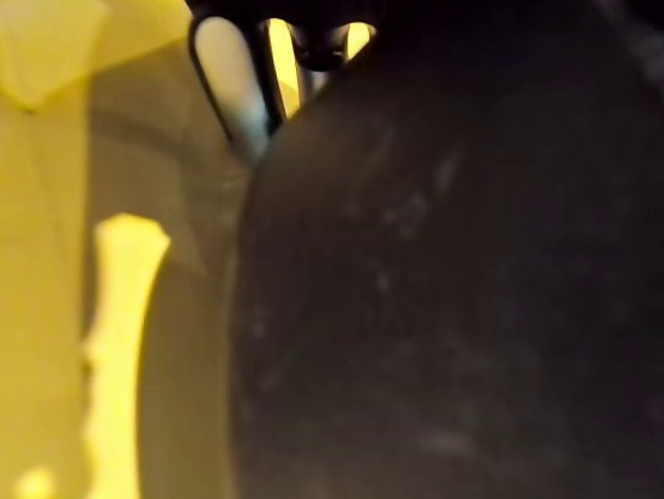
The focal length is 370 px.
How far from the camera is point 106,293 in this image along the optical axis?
0.217 ft

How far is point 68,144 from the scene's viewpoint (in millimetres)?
70

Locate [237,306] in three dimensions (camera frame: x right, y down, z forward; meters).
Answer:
(-0.015, 0.009, 0.062)

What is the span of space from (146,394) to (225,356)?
1.3 cm

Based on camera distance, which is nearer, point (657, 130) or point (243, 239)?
point (657, 130)

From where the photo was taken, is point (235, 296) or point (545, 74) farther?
point (235, 296)

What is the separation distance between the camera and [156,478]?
2.22 inches

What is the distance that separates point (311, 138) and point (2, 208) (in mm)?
48

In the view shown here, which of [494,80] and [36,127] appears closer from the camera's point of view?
[494,80]

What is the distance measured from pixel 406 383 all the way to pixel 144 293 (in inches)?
2.02

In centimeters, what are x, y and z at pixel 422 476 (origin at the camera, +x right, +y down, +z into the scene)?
(0.9, 2.3, 3.6)

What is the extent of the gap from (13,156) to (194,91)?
3.6cm

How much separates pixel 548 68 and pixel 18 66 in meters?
0.081

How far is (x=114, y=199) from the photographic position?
7.2 centimetres

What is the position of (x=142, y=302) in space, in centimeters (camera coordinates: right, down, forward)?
(-3.3, 1.0, 6.8)

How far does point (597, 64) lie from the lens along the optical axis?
0.120ft

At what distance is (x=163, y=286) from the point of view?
71 millimetres

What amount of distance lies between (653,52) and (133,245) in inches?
3.08

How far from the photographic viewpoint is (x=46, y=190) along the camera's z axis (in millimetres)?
66

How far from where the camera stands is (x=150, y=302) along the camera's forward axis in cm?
6.9

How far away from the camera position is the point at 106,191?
71 mm
